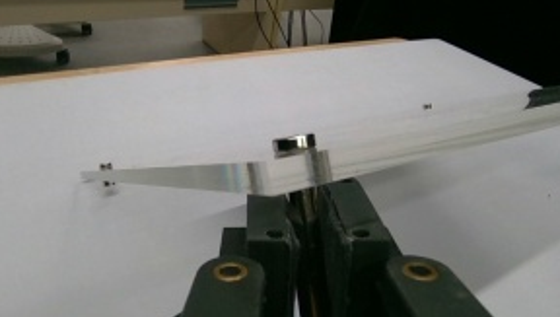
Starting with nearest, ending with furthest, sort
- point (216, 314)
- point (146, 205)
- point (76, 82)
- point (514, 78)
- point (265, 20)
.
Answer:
point (216, 314) < point (146, 205) < point (76, 82) < point (514, 78) < point (265, 20)

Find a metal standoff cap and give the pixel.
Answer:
(292,142)

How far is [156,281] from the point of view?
0.215m

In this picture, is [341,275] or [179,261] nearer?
[341,275]

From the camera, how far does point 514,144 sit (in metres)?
0.405

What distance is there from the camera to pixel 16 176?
263 millimetres

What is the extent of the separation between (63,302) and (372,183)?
219mm

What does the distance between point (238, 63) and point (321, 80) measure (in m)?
0.093

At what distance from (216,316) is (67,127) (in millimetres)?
304

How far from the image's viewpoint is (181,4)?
1431 millimetres

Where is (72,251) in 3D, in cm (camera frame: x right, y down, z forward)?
(-11.3, 5.1, 22.1)

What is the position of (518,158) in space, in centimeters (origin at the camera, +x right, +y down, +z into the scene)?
(21.0, 0.0, 38.4)

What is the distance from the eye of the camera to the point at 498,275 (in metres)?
0.260

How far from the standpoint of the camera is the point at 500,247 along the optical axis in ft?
0.921

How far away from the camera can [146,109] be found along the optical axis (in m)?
0.356

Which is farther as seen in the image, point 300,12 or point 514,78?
point 300,12

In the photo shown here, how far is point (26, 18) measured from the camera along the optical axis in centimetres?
118.8

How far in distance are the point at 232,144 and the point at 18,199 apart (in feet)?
0.501
